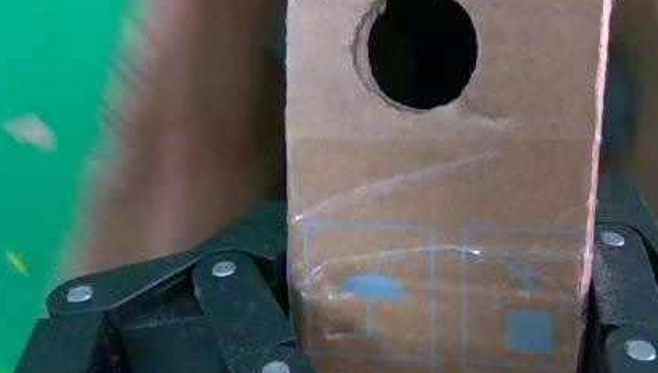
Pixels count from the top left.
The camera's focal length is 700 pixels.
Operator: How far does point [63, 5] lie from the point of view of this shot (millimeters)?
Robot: It's about 541mm away.
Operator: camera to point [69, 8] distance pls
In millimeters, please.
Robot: Close to 541mm.
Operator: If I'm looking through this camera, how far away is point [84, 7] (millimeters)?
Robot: 540mm, roughly.
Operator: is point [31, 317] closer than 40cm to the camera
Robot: no
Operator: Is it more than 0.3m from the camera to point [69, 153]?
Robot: yes
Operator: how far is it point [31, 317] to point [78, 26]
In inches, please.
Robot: Looks like 8.4in.
